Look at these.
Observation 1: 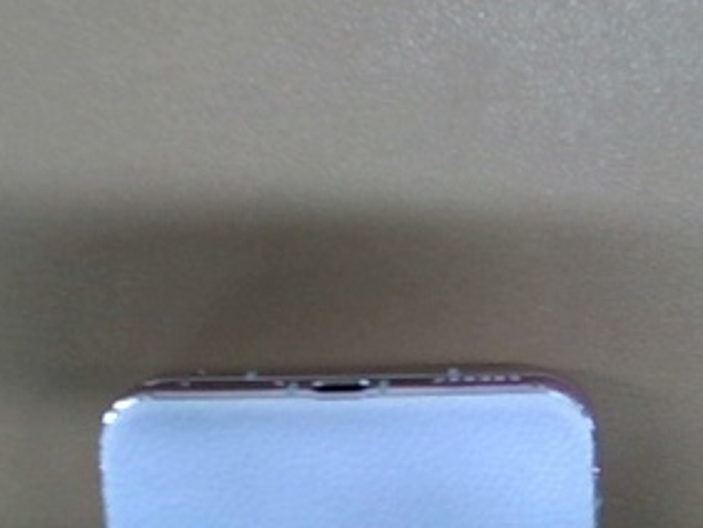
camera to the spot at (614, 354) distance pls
15.2cm.
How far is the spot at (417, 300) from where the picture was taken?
15.3cm.
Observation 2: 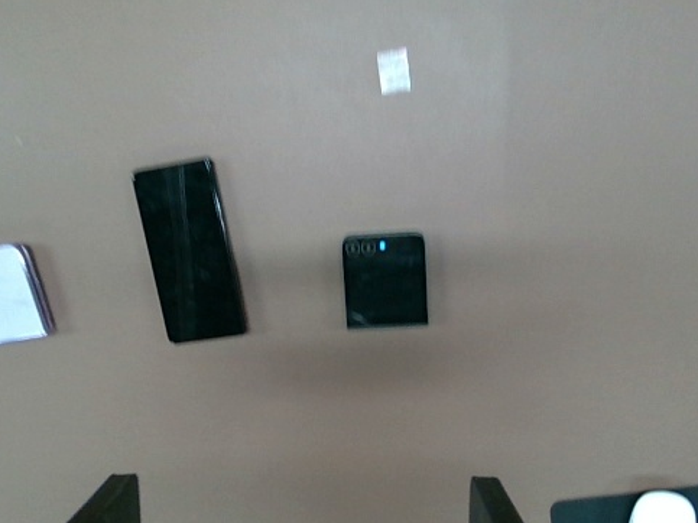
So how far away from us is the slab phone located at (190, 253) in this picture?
48.7cm.
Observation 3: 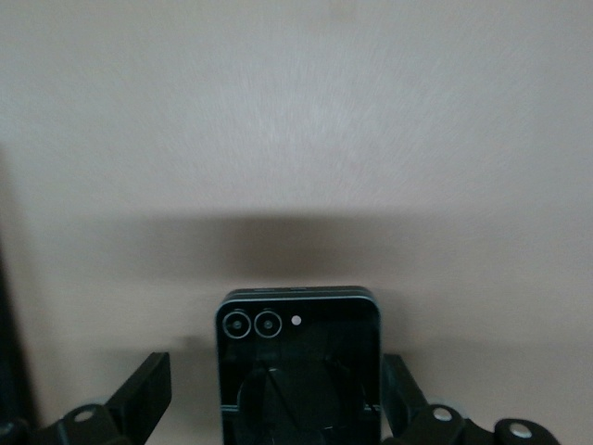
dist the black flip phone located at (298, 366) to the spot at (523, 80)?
15.3cm.
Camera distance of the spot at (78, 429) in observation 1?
16.0cm.
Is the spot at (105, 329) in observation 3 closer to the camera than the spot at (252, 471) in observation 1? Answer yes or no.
No.
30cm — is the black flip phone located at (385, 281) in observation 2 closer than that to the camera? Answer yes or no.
No.
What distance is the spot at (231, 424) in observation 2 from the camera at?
52.6cm.
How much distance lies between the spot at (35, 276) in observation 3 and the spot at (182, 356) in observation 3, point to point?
7.7cm.
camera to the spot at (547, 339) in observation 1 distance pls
15.2cm.
